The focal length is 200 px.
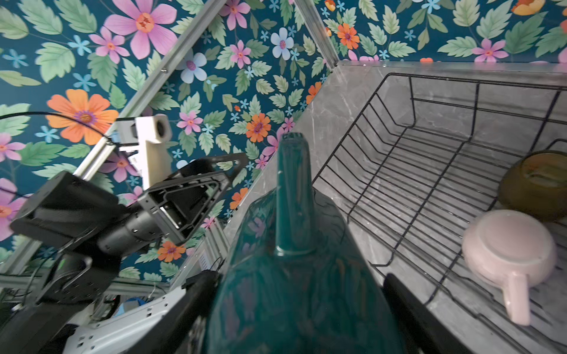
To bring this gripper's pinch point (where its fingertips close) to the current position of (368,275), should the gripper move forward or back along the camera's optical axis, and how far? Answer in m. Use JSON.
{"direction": "back", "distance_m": 0.021}

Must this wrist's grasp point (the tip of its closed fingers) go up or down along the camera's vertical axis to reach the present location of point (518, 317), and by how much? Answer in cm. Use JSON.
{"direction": "down", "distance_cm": 10.3}

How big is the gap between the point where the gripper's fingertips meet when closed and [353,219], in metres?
0.374

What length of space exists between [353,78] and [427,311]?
0.689 meters

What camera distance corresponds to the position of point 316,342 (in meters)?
0.055

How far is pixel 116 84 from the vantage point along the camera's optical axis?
0.480 m

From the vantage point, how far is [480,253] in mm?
225

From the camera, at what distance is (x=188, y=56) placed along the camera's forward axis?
54.1 centimetres

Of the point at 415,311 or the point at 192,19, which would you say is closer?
the point at 415,311

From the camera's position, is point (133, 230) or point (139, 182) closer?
point (133, 230)

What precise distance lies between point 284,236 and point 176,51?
23.76 inches

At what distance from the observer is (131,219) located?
0.822 ft

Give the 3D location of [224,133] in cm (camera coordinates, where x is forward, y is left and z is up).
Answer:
(67.1, 24.6, 11.8)

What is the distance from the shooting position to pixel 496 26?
389 mm

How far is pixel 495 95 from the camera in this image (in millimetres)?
394

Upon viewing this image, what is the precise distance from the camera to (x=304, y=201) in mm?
78

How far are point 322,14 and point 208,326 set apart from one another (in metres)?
0.801

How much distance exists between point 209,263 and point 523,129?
83.4cm

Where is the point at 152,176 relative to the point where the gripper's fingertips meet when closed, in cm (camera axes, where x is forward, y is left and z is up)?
(14.8, 17.6, 4.4)

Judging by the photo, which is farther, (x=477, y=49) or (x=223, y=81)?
(x=223, y=81)

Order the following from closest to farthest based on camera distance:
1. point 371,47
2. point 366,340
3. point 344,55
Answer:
point 366,340, point 371,47, point 344,55

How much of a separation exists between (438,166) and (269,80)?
1.847 ft

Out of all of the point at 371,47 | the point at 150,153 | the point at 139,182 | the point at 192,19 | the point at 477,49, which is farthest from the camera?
the point at 371,47

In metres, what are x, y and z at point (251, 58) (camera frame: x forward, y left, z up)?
(0.635, 0.145, 0.339)

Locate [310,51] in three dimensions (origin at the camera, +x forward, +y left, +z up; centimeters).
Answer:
(74.3, -4.9, 41.8)

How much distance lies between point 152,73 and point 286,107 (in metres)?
0.429

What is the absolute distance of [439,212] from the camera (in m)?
0.362
